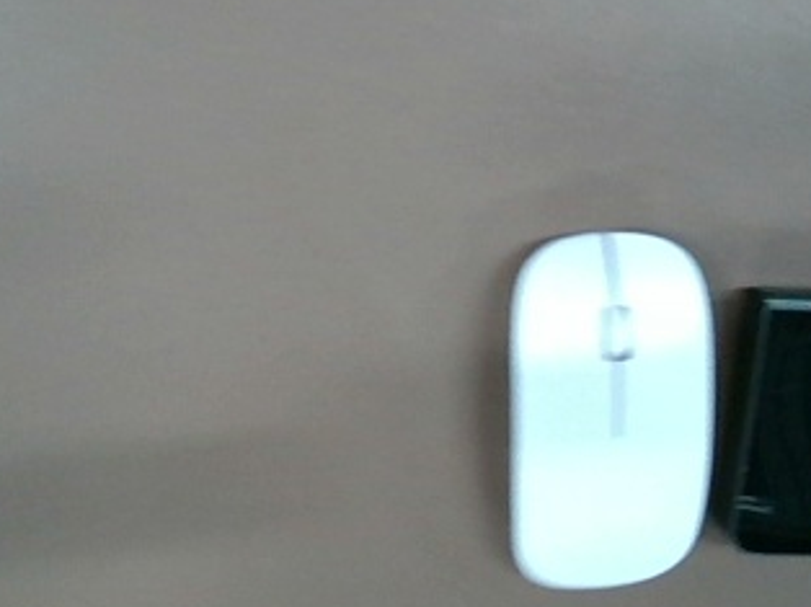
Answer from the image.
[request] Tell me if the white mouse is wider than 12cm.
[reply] no
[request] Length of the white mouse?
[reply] roughly 10.9cm
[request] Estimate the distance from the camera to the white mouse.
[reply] roughly 28.1cm
